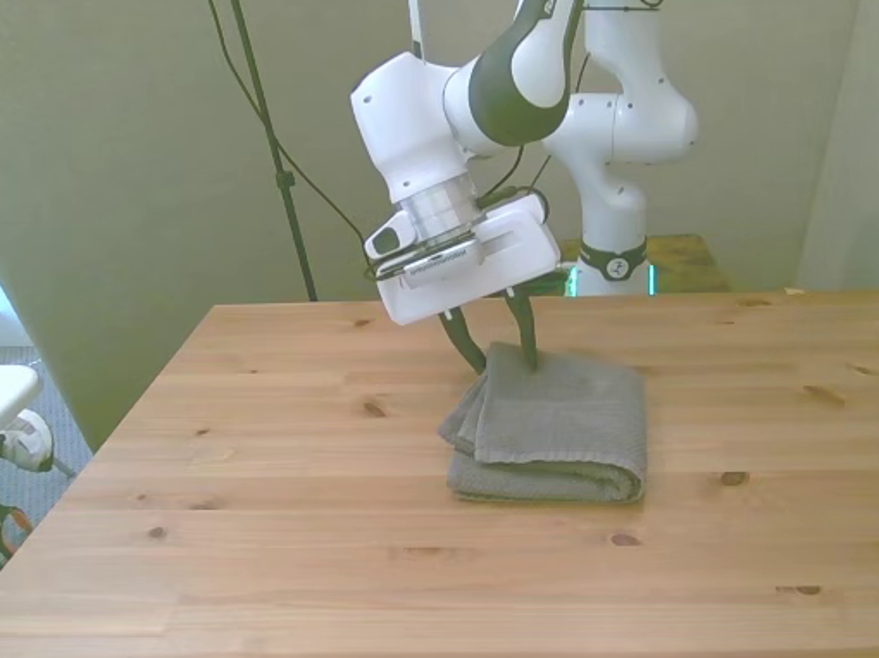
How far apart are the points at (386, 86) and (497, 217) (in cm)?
16.2
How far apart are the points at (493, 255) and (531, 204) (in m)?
0.066
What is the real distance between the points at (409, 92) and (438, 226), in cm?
12.9
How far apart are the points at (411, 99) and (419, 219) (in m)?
0.114
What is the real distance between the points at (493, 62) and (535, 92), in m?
0.046
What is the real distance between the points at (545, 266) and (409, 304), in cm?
15.7
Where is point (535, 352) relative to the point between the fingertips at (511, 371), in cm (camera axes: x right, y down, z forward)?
2.7, -2.2, -2.6
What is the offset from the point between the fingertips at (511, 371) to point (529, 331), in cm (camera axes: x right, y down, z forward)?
2.1, -4.4, -3.3
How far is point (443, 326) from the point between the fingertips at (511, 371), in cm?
9.1
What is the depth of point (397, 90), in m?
0.647
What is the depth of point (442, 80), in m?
0.698
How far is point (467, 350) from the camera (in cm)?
75.9
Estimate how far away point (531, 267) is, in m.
0.703
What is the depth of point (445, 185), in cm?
67.3
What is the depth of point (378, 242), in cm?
70.9
